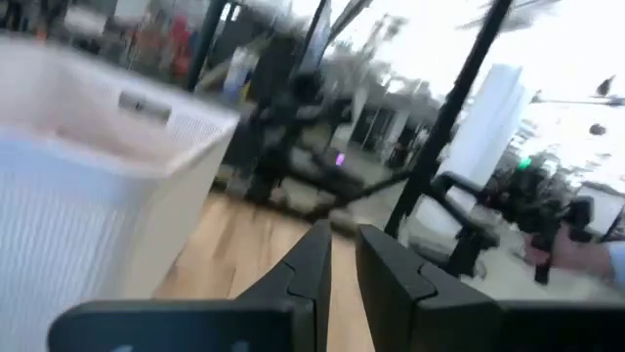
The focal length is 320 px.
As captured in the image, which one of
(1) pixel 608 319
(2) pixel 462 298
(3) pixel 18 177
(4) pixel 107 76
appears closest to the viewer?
(1) pixel 608 319

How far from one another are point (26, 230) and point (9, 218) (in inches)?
0.40

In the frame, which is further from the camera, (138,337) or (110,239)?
(110,239)

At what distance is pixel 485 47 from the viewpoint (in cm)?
87.3

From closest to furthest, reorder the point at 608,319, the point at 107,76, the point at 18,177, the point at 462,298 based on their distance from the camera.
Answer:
the point at 608,319
the point at 462,298
the point at 18,177
the point at 107,76

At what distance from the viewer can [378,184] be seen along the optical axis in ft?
3.698

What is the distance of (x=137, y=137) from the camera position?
51.1 cm

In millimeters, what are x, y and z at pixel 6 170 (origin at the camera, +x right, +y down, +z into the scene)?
(-164, -5, 166)

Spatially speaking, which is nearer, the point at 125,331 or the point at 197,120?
the point at 125,331

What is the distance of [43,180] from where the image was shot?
17.0 centimetres

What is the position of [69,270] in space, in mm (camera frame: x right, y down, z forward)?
(-150, 55, 191)

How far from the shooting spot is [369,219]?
114.8 centimetres

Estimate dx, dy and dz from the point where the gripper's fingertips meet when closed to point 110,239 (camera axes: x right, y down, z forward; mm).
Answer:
(-137, 18, 85)

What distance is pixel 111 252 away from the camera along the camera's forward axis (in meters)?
0.205

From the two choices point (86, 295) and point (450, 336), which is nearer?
point (450, 336)

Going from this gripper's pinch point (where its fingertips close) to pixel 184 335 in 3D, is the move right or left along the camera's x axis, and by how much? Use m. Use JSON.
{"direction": "left", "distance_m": 0.025}

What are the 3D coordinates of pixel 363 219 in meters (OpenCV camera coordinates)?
(0.176, 0.145, 1.155)

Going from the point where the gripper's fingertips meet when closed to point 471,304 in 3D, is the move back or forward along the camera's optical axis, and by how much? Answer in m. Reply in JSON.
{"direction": "back", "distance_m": 0.067}

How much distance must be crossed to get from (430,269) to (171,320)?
0.181 feet

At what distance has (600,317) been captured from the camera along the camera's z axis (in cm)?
3.5

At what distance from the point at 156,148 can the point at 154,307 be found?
0.541 metres

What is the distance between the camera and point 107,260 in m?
0.205

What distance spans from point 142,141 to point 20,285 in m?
0.361

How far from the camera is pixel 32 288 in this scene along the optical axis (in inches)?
7.58

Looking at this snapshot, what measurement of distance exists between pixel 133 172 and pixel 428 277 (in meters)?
0.178

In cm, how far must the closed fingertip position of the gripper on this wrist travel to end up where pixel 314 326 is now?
5.4
